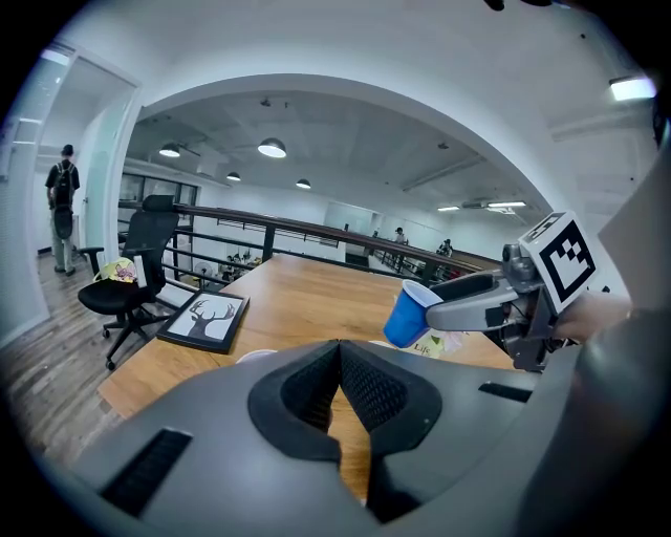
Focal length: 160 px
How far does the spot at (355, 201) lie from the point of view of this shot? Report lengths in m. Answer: 5.594 m
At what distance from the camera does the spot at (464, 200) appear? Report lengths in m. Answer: 4.638 m
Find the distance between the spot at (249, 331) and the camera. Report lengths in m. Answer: 0.307 m
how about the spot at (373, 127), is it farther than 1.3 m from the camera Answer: yes
